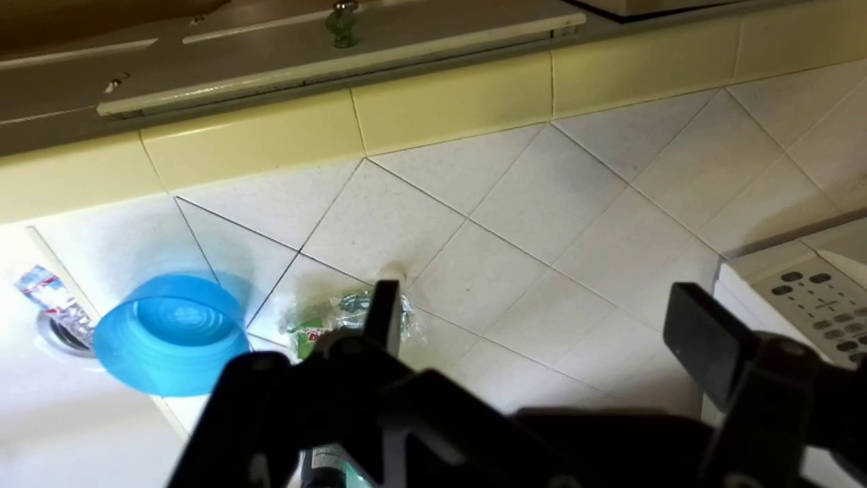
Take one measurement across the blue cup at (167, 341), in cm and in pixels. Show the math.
Actual size ≈ 11.8 cm
Endpoints: (127, 384), (221, 287)
Size in the image = sqrt((221 - 127)^2 + (384 - 287)^2) = 135 px
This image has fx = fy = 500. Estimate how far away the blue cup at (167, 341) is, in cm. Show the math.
Distance = focal length * actual size / size in the image = 500 * 11.8 / 135 = 43.7 cm
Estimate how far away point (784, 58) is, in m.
0.374
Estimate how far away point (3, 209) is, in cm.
34.1
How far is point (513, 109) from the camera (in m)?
0.362
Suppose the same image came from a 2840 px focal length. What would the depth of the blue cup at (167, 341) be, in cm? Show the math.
Distance = focal length * actual size / size in the image = 2840 * 11.8 / 135 = 248.2 cm
